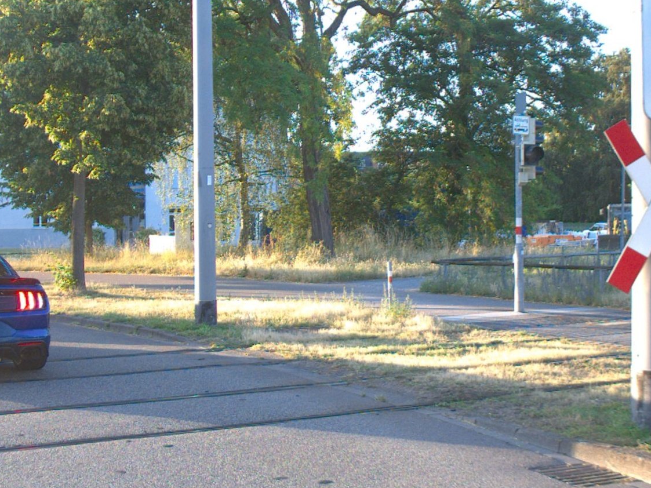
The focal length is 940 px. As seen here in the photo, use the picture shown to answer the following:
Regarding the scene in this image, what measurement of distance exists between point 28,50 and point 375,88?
61.9 feet

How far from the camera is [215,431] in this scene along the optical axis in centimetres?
725

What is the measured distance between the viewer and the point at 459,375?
31.9ft

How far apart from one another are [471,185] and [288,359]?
25.1 metres

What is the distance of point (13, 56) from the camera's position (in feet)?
60.9

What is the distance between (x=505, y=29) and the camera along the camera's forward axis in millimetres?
33115

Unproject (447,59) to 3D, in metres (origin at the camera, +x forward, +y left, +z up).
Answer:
(33.21, -4.33, 6.26)

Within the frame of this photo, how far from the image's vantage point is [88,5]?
17.4 metres

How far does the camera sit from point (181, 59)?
21.1 m

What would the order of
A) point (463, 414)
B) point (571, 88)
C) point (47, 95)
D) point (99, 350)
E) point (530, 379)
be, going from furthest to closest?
point (571, 88)
point (47, 95)
point (99, 350)
point (530, 379)
point (463, 414)

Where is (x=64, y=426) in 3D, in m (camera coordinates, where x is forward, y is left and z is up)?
(7.35, 2.05, -1.37)

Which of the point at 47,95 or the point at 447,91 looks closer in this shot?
the point at 47,95

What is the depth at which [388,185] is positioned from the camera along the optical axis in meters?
37.9

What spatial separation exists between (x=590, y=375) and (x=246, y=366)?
12.3ft

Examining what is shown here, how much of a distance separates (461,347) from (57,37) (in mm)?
11639

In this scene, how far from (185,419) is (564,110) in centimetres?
2871

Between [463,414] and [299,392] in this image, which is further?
[299,392]

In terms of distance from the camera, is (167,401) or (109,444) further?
(167,401)

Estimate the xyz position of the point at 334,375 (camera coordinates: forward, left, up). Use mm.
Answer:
(9939, -91, -1324)

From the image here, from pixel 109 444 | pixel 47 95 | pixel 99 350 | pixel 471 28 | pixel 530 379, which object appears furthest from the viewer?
pixel 471 28

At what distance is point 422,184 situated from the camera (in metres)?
34.7

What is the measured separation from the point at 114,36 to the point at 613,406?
13.3 meters

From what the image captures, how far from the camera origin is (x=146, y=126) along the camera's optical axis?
19.2 m
